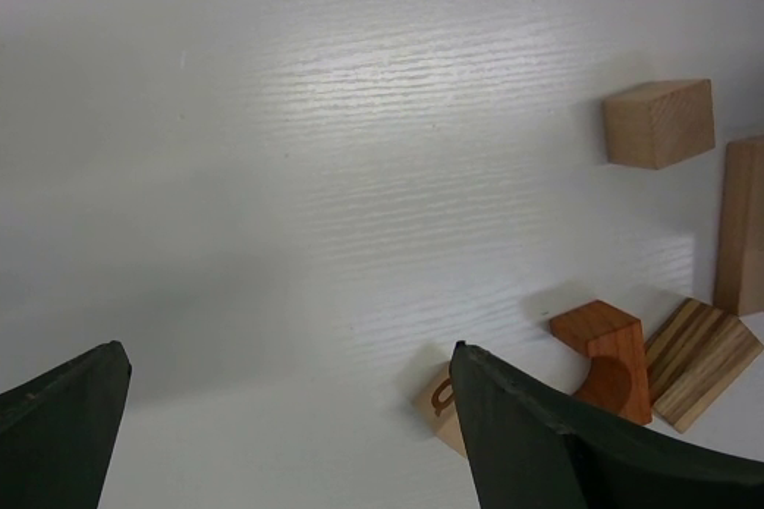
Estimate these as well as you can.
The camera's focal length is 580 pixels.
* **end effector to the reddish-brown arch block located at <597, 329> axial (centimetres):** 7
* **the tan cube located at <434, 402> horizontal side vs hand:** right
* **L/R offset from the jaws to the light tan wooden block located at <660, 122> (centimetres):** 15 right
* **the tan cube located at <434, 402> forward offset from the jaw tips along the gripper's axis (centimetres):** 5
* **jaw tips to the light tan wooden block located at <660, 122> forward along the tool axis (centimetres):** 12
* **the reddish-brown arch block located at <597, 329> lateral offset from jaws (centimetres):** 14 right
